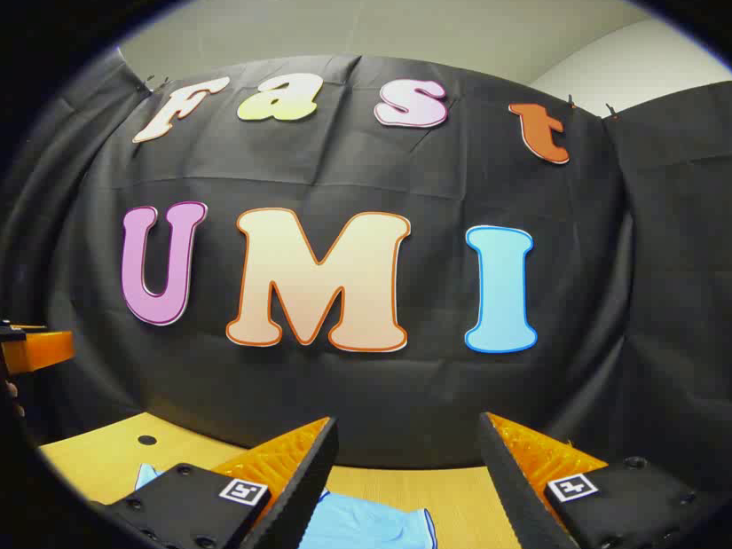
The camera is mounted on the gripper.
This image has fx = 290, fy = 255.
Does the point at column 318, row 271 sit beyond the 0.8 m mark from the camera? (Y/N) N.
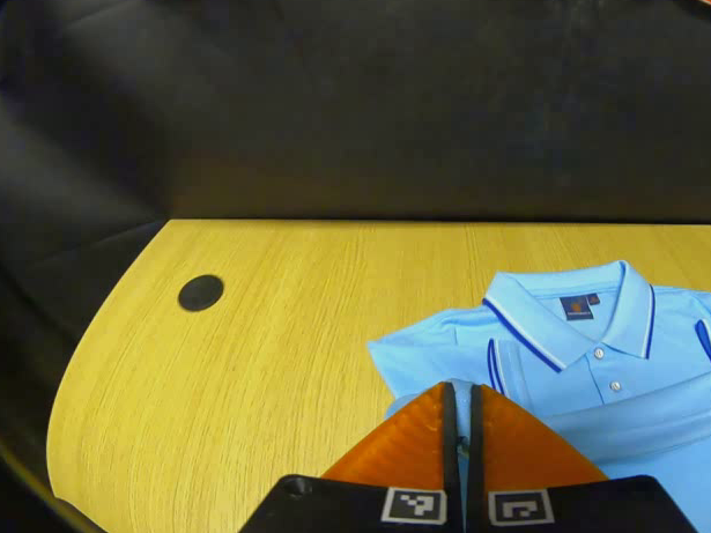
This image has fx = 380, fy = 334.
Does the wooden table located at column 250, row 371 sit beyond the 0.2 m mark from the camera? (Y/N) Y.
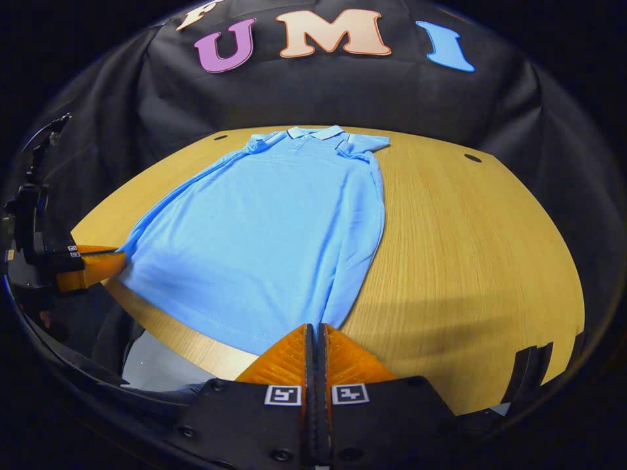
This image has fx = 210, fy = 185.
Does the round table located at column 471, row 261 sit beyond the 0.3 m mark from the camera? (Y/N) N.
